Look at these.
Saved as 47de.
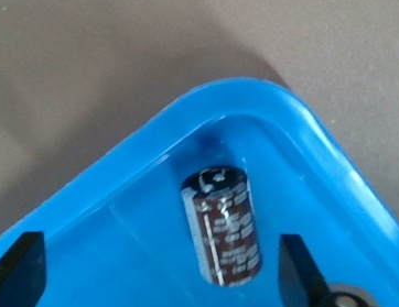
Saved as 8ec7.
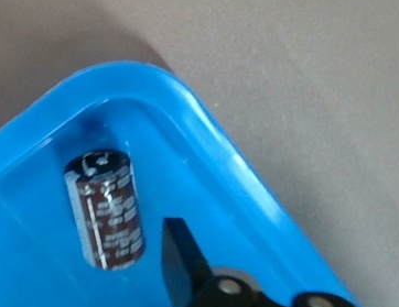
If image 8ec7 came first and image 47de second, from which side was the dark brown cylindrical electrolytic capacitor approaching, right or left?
left

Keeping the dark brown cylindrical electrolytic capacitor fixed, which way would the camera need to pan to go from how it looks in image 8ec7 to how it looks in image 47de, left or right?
left

